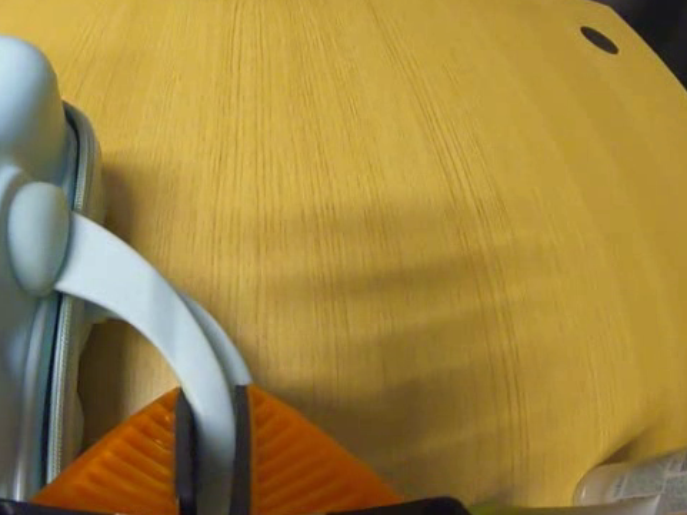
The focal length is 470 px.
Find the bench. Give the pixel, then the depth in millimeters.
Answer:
[422,199], 280 millimeters

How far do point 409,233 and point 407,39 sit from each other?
0.706ft

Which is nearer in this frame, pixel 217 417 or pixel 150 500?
pixel 150 500

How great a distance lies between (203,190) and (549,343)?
22.9cm

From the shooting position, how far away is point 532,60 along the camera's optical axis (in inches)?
15.31

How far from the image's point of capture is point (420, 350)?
0.765 feet

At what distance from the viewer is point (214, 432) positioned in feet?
0.415

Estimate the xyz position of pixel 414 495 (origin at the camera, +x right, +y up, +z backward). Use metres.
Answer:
(0.043, -0.130, -0.194)

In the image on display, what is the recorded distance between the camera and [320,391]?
0.207m

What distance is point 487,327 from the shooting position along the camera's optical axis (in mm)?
249

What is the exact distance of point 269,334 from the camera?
0.215 metres

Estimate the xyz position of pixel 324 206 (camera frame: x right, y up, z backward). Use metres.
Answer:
(-0.010, 0.033, -0.260)

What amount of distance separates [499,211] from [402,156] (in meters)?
0.077

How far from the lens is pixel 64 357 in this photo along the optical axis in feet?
0.409

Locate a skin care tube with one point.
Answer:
(650, 505)

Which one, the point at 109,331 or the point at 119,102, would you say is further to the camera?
the point at 119,102

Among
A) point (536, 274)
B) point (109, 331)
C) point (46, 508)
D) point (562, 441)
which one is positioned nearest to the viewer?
point (46, 508)

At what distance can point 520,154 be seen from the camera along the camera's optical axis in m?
0.322

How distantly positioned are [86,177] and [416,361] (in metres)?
0.183
